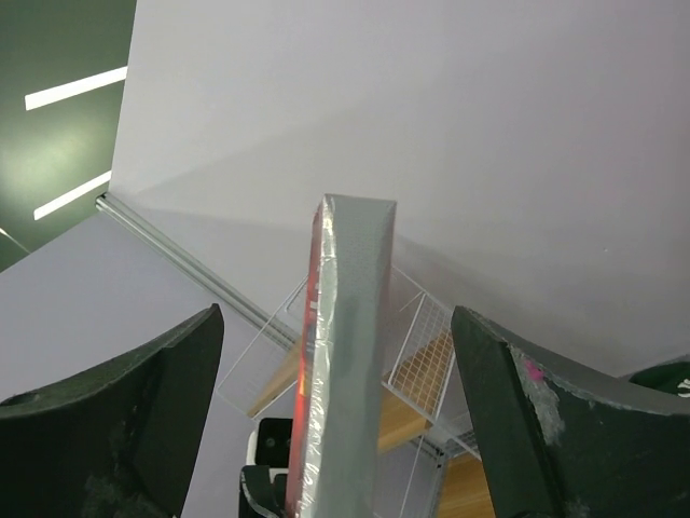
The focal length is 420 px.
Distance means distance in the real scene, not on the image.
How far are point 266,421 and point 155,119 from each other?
0.61m

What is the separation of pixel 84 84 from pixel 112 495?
2.81 metres

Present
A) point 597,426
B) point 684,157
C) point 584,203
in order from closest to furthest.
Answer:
point 597,426 → point 684,157 → point 584,203

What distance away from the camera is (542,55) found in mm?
455

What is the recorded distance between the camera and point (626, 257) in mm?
543

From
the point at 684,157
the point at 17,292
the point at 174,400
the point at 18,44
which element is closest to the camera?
the point at 174,400

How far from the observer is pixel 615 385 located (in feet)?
0.27

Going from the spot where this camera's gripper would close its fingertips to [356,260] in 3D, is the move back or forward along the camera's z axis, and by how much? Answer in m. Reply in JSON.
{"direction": "forward", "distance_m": 0.072}

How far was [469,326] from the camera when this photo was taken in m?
0.13

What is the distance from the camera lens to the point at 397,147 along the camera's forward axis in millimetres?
589

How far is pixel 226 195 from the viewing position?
0.79 meters

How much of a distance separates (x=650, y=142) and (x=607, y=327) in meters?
0.28

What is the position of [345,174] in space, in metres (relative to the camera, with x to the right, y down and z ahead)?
(0.004, -0.132, 0.651)

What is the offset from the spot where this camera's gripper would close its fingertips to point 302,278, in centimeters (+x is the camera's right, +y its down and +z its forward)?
(-7.8, 1.6, 68.3)

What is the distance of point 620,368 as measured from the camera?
647 mm

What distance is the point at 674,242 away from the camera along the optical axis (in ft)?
1.67

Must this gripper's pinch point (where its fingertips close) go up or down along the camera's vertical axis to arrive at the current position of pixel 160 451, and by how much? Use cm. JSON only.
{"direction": "down", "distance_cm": 2.4}

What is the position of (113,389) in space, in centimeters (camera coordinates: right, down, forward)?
(-4.4, 2.5, 8.0)

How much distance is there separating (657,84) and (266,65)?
0.47 m

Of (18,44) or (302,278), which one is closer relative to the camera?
(302,278)

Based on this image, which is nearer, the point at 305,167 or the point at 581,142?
the point at 581,142

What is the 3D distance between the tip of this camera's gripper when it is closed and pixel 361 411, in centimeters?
8.9

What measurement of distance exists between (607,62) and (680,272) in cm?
28.3

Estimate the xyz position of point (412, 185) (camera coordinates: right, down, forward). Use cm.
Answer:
(10.1, -10.9, 61.3)

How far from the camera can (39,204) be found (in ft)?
8.36

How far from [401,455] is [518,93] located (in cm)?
75.0

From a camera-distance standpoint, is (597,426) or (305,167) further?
(305,167)
